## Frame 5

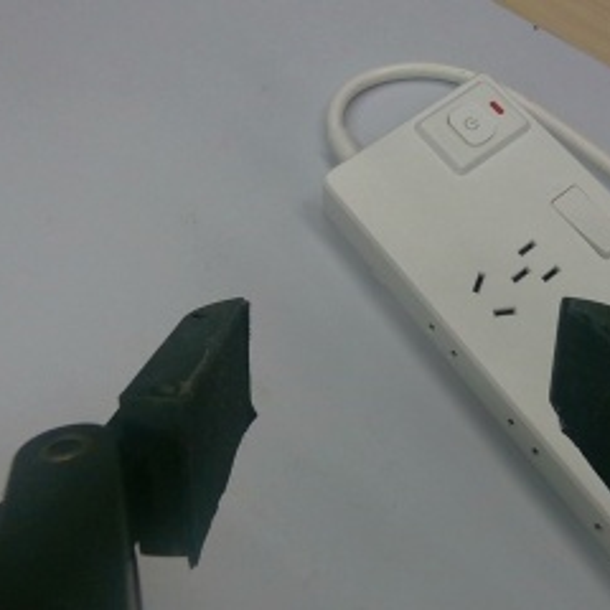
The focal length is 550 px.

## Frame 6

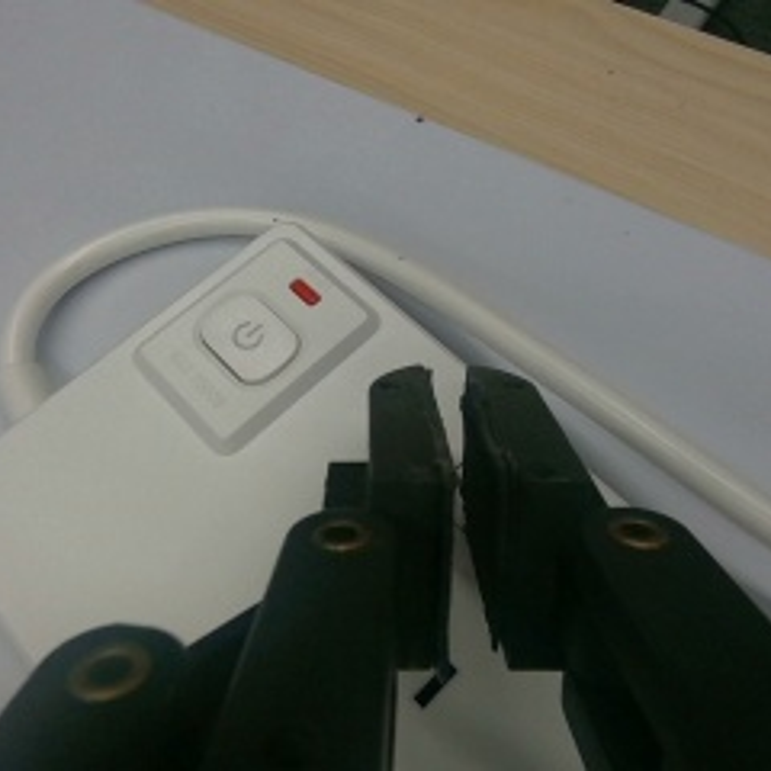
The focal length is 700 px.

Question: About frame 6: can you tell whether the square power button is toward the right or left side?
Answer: left

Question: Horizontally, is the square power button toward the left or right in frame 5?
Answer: right

